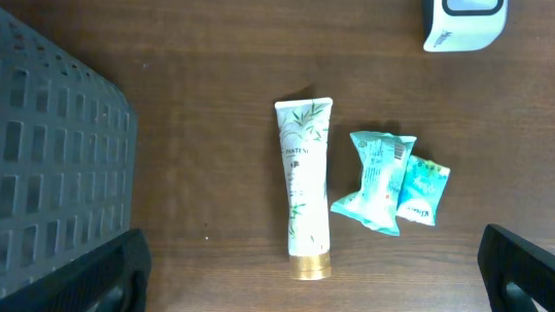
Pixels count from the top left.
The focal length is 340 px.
Question: Would a gripper entering from the left border of the photo reach the teal pouch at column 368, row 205 sooner than one entering from the right border?
A: yes
B: no
Answer: B: no

Question: Plotting raw top-origin pixel (x, y) centers on a standard y-up chart, which point sits nearer the chart's top, the gold cap at column 310, row 267 or the teal pouch?
A: the teal pouch
B: the gold cap
Answer: B: the gold cap

